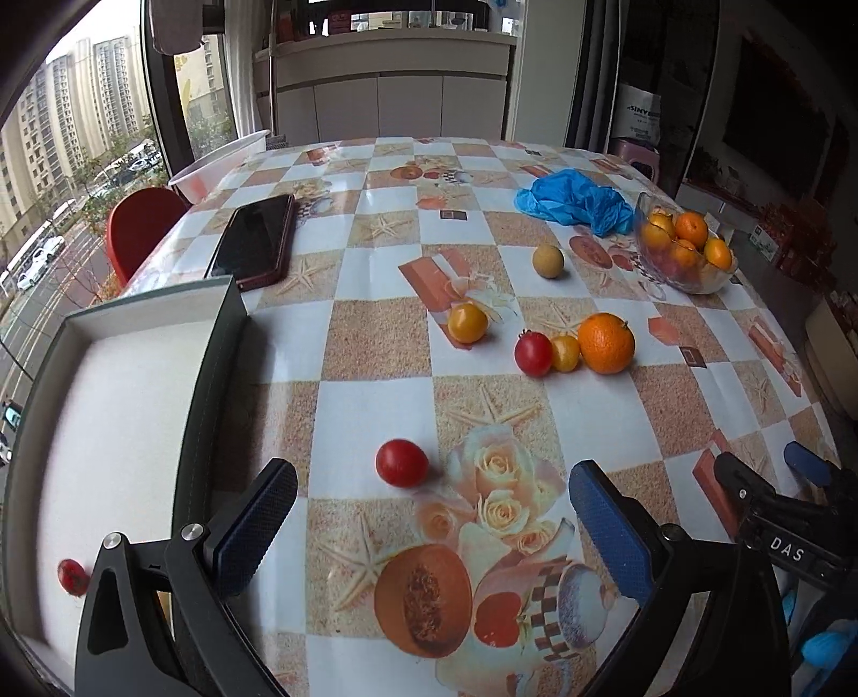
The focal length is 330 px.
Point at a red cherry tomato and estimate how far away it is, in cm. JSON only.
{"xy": [400, 460], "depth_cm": 13.5}
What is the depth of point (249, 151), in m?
0.741
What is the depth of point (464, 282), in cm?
23.3
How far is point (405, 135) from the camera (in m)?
1.262
